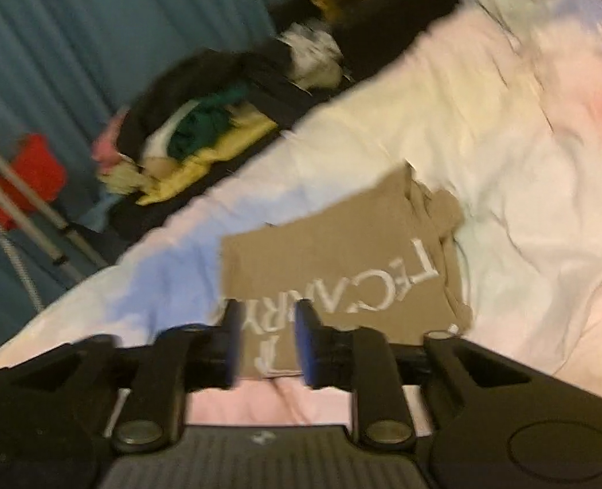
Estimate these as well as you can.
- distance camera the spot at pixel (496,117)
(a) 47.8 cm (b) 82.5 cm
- (a) 47.8 cm
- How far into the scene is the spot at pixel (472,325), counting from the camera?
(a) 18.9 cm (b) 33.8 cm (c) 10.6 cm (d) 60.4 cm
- (b) 33.8 cm
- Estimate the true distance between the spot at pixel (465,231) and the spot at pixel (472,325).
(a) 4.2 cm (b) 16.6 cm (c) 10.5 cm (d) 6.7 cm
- (c) 10.5 cm
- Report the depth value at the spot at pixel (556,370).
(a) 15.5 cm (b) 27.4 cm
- (b) 27.4 cm
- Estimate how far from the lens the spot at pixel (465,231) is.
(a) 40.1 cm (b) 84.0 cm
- (a) 40.1 cm
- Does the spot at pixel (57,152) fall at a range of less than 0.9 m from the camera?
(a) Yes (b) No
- (b) No
